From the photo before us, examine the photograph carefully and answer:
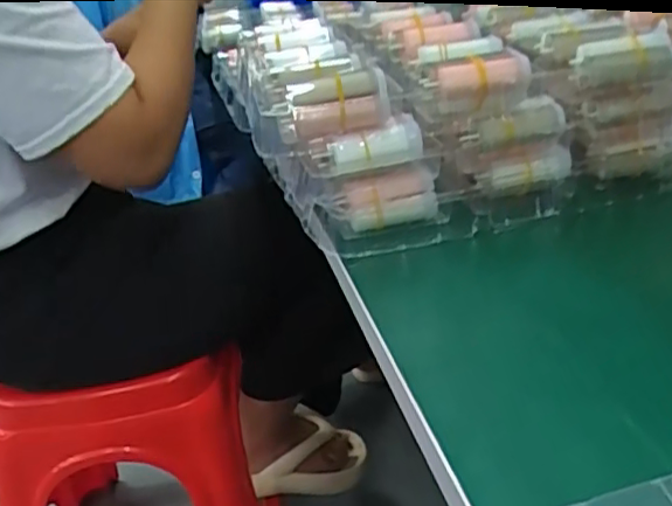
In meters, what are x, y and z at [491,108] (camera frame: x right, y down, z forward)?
(0.107, -0.100, 0.463)

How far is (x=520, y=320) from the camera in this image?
1.736ft

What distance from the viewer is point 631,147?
1.611ft

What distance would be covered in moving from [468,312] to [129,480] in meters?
0.822

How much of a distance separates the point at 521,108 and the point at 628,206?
0.370 feet

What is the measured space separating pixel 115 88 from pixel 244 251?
0.208 metres

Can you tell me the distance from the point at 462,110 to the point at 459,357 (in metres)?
0.199

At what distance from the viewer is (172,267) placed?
26.34 inches

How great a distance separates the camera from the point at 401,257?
1.485 feet

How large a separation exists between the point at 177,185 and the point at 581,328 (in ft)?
2.930

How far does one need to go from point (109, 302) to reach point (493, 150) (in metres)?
0.428

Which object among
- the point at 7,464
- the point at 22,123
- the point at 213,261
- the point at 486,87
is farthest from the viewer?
the point at 7,464

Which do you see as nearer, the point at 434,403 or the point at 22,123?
the point at 22,123

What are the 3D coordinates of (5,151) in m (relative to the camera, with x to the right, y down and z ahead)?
(-0.272, -0.083, 0.554)

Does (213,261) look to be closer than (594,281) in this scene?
No

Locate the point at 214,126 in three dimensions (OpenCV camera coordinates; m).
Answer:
(-0.218, -0.227, 1.211)

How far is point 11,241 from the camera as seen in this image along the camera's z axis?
60.3 centimetres

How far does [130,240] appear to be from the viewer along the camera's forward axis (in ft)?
2.037

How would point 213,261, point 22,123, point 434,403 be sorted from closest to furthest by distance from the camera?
point 22,123 < point 434,403 < point 213,261

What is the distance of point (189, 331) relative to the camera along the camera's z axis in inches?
30.31

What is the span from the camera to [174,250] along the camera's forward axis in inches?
25.58

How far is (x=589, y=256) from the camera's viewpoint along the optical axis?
50.3cm

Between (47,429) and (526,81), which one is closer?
(526,81)
